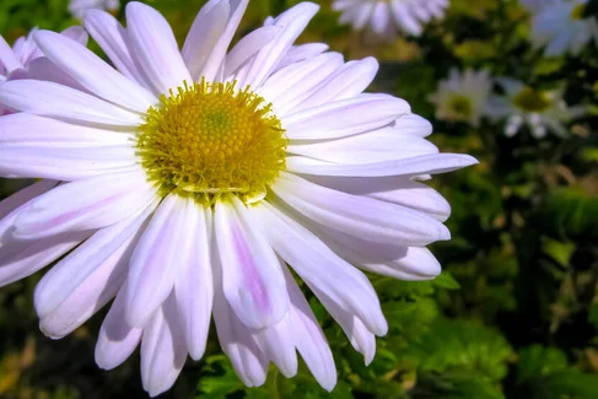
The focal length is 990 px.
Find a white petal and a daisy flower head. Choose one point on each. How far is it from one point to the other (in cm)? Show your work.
White petal: at (248, 267), depth: about 11.5 cm
Daisy flower head: at (210, 190), depth: about 12.6 cm
Gap in the image plane: about 1.0 cm
Depth gap = 12.6 - 11.5 = 1.1 cm
Total distance = sqrt(gap in the image plane^2 + depth gap^2) = sqrt(1.0^2 + 1.1^2) = 1.5 cm
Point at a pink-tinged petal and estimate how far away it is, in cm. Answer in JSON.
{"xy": [384, 166], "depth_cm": 11.9}
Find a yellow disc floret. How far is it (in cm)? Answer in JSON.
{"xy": [213, 143], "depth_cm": 12.9}
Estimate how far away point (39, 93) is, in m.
0.118
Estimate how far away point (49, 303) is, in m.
0.109
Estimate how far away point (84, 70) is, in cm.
12.3
